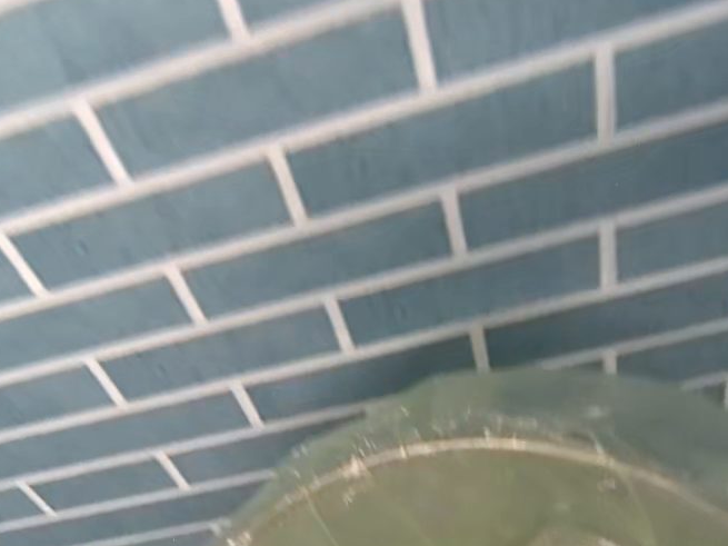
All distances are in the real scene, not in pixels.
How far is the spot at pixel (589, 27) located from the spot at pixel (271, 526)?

~20.9 centimetres

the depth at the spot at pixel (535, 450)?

~28.5 centimetres

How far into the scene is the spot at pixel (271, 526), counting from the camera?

~28.6 centimetres

